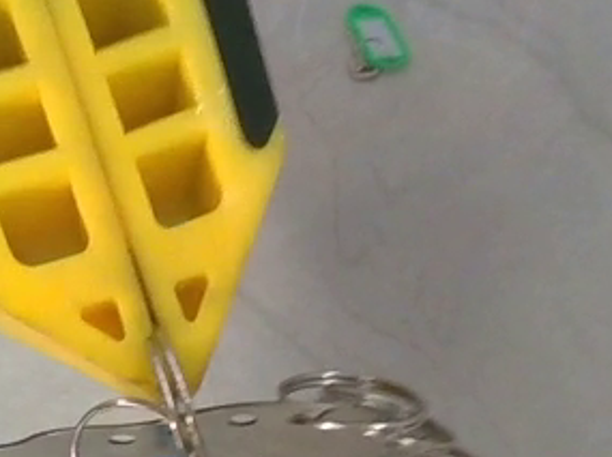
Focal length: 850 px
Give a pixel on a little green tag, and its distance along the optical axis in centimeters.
(376, 41), 43 cm

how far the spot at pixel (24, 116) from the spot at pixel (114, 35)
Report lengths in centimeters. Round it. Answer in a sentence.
It comes to 2 cm.

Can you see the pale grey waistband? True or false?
False

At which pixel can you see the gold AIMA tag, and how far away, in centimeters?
I can't find the gold AIMA tag in this picture.

